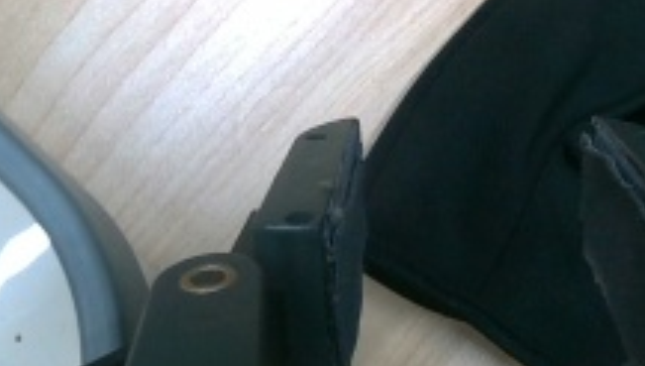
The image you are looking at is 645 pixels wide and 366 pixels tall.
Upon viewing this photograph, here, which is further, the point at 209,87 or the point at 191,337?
the point at 209,87

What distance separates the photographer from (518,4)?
0.560 feet

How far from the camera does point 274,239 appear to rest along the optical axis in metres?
0.08

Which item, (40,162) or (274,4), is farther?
(274,4)

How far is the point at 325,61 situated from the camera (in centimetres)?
18.2

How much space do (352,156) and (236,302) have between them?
0.04 metres

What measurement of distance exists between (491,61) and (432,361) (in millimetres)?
80

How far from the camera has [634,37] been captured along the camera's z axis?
0.536 feet

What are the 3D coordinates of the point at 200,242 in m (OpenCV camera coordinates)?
(-0.030, 0.015, 0.172)

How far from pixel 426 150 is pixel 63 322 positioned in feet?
0.32

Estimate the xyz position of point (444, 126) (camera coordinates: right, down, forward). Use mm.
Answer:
(32, -15, 164)

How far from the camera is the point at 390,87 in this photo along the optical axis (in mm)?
180

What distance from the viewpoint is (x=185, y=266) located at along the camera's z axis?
8.1 cm

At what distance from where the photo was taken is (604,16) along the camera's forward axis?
166 mm

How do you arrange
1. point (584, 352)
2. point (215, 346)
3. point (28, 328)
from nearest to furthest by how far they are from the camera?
point (215, 346)
point (584, 352)
point (28, 328)

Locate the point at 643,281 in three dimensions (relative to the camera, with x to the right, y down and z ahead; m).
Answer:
(0.043, 0.013, 0.082)

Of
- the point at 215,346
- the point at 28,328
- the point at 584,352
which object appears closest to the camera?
the point at 215,346

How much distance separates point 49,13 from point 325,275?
14.3cm

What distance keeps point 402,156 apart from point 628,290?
0.277ft

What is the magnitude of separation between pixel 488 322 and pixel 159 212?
0.288 ft

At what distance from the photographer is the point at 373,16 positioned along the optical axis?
0.18 m

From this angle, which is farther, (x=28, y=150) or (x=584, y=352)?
(x=584, y=352)

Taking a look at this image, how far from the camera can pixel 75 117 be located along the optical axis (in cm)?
18.1
